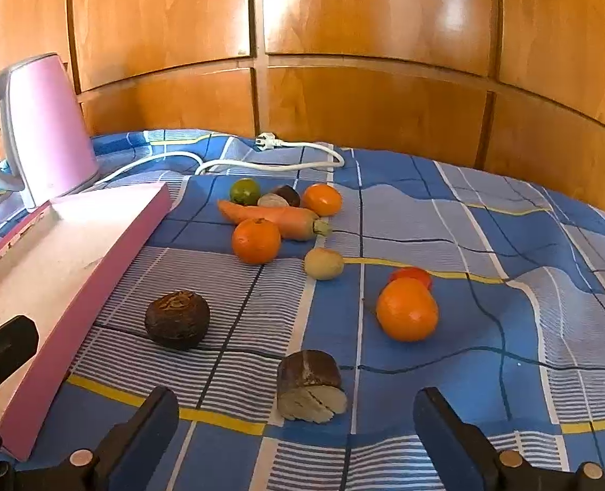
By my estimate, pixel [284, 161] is 45.3cm from the camera.
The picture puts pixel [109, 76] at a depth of 49.7cm.
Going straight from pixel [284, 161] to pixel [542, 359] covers 39.1cm.
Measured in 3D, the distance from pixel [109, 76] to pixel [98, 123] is 10.6cm.
